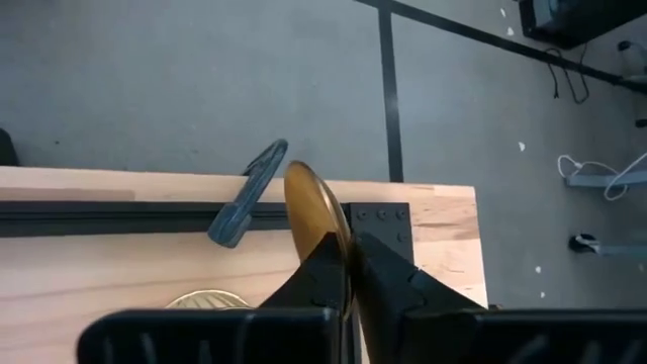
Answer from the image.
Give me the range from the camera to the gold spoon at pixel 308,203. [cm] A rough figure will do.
I'd say 12 cm.
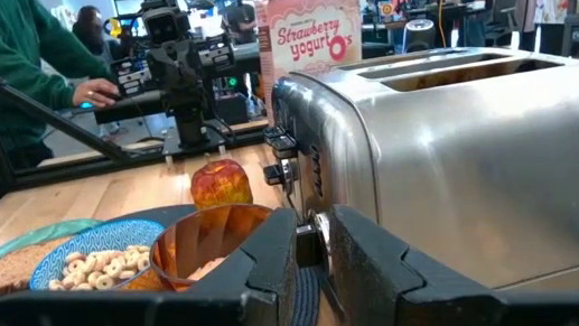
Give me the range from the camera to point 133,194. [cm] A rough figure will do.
I'd say 60 cm.
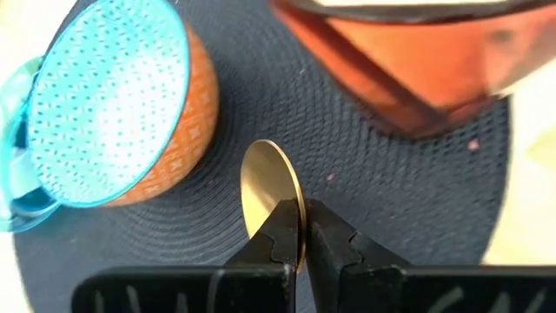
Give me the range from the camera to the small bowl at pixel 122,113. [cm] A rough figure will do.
I'd say 14 cm.
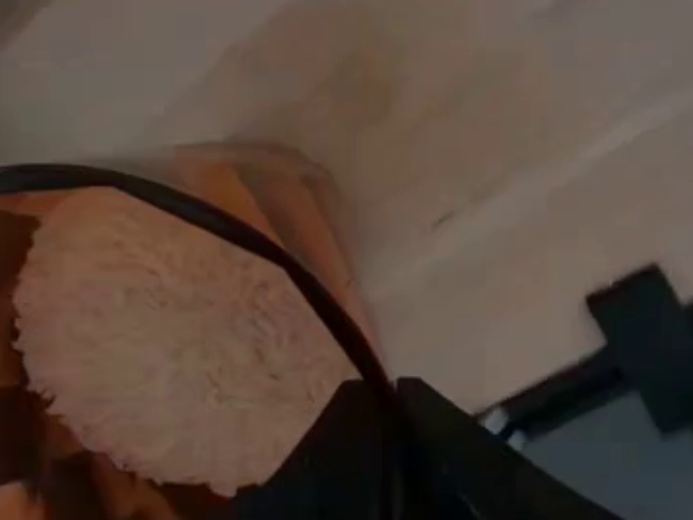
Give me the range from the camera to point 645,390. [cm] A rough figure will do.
I'd say 22 cm.
